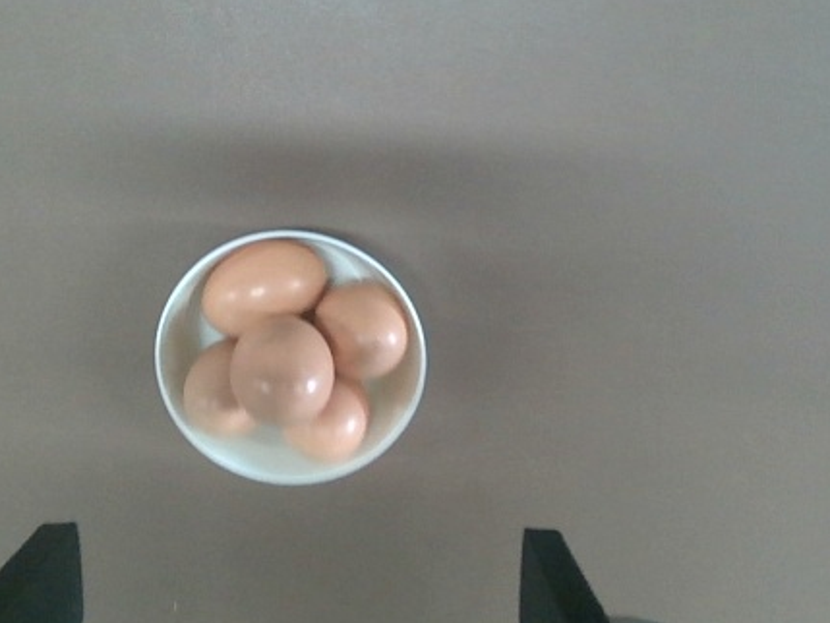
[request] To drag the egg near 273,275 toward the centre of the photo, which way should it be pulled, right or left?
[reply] right
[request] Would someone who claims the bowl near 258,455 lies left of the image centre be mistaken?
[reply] no
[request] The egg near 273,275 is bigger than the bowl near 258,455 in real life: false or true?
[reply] false
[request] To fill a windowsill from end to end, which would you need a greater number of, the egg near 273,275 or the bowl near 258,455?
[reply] the egg
